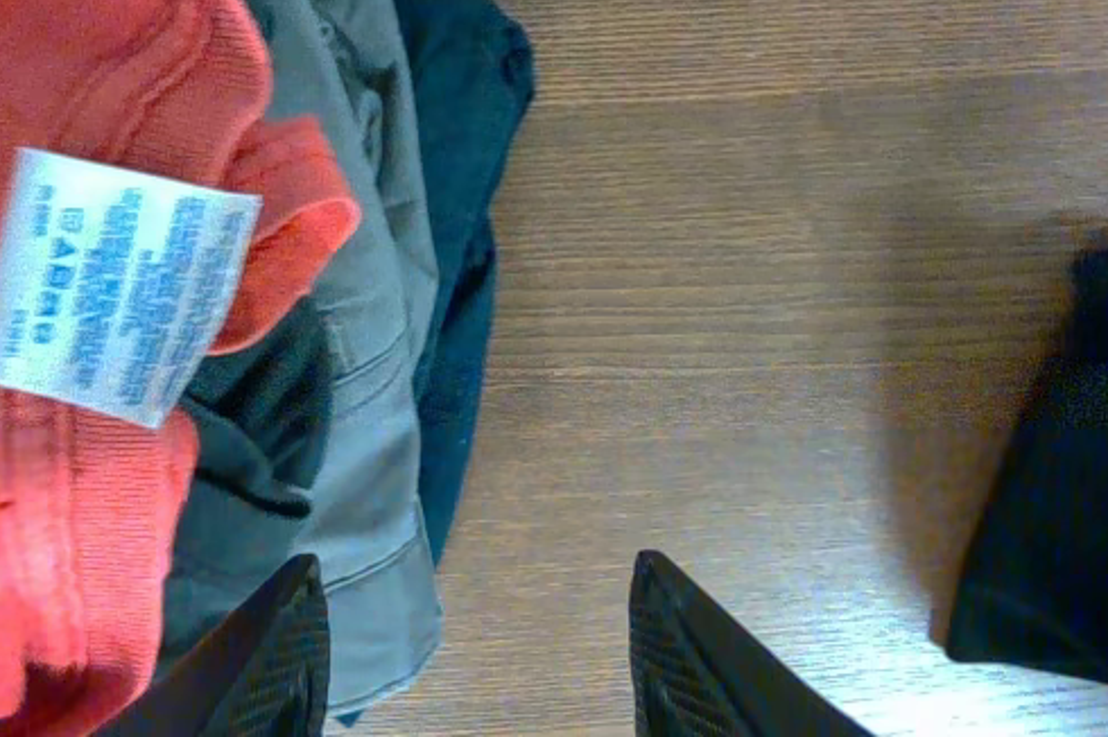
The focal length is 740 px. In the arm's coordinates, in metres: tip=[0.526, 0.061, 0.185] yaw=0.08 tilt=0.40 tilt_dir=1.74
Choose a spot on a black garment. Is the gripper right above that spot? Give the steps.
Black garment: pixel (1081, 586)
Spot straight below the gripper: (500, 390)
Gap right in the image ≈ 0.217 m
Gap up in the image ≈ -0.070 m
Image right, in the arm's axes = (cos(yaw), sin(yaw)) = (cos(0.08), sin(0.08)) = (0.997, 0.080)
Image up, in the arm's axes = (-sin(yaw), cos(yaw)) = (-0.080, 0.997)
Move = gap right × image right + gap up × image up = 0.217 × (0.997, 0.080) + (-0.070) × (-0.080, 0.997) = (0.222, -0.052) m
New position = tip + move = (0.526, 0.061) + (0.222, -0.052) = (0.748, 0.009) m
Length of the move = √(0.222² + (-0.052)²) = 0.228 m
Lined up (within 0.02 m)? 0.228 ≥ 0.02, so no
